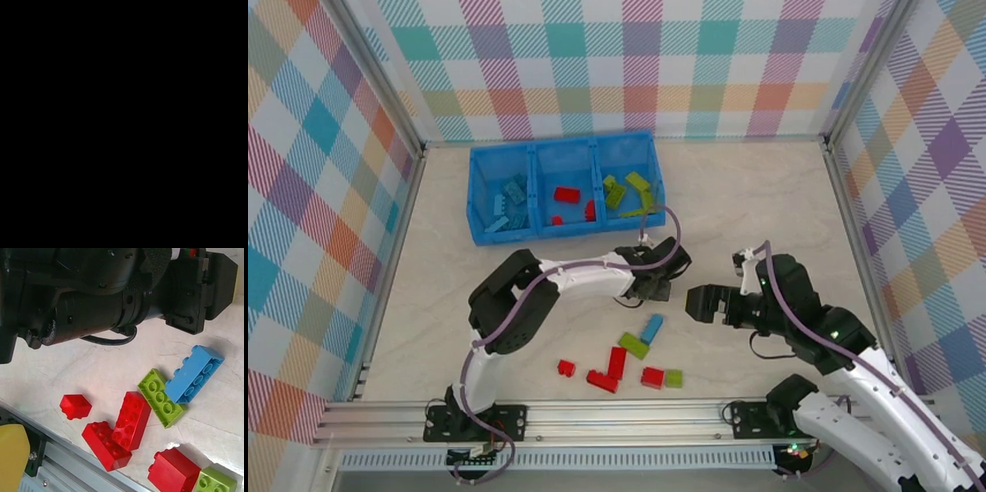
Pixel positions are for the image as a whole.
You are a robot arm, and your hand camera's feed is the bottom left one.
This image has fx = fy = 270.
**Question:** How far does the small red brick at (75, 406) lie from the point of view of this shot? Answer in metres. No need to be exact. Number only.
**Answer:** 0.37

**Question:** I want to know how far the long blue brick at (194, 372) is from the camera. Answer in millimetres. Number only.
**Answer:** 267

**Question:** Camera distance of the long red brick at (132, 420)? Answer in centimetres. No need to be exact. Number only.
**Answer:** 31

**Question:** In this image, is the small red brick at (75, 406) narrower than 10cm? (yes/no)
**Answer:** Yes.

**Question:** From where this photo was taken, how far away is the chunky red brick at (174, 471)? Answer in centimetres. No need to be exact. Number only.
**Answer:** 26

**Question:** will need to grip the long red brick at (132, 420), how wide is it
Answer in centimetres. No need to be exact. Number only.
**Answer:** 4

